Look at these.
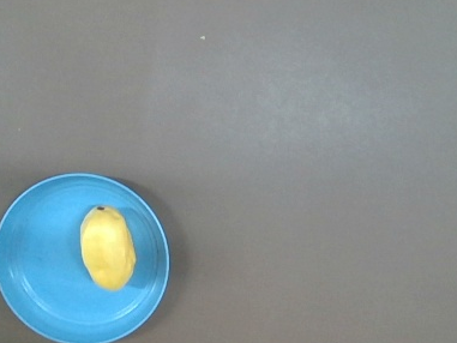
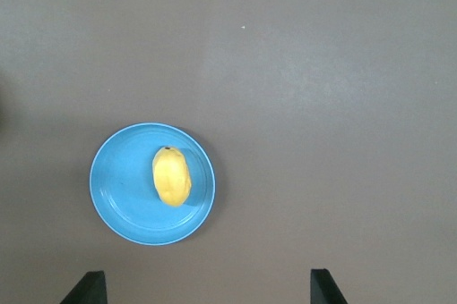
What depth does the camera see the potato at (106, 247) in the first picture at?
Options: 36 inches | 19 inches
19 inches
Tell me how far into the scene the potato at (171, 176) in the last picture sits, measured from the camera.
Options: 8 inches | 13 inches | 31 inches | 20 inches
20 inches
